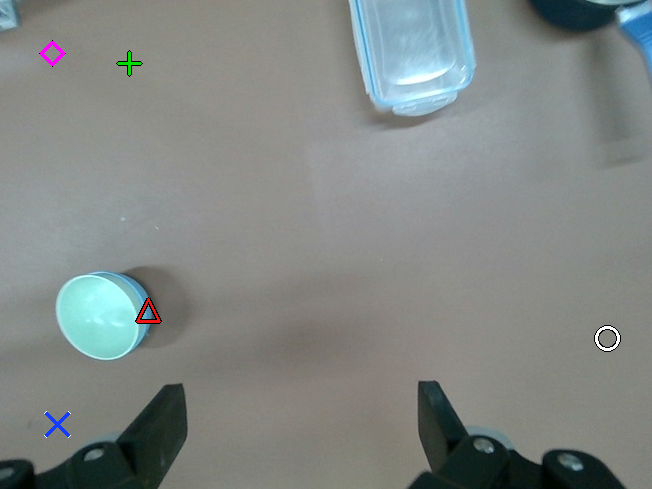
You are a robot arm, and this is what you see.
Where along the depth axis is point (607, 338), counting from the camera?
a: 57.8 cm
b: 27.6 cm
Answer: a
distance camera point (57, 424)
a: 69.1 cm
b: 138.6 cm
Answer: a
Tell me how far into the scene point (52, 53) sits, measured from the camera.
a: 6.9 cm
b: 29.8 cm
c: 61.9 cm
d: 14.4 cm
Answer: c
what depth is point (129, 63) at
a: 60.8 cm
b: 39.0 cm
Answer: a
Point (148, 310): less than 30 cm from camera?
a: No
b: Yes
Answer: a
